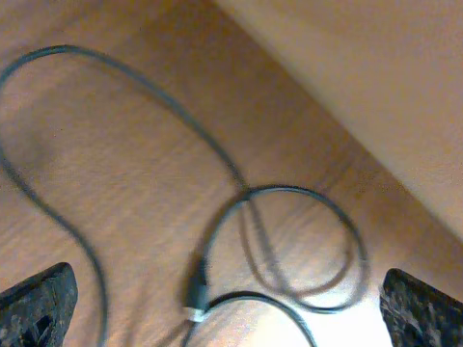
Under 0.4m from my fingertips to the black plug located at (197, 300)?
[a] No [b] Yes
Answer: b
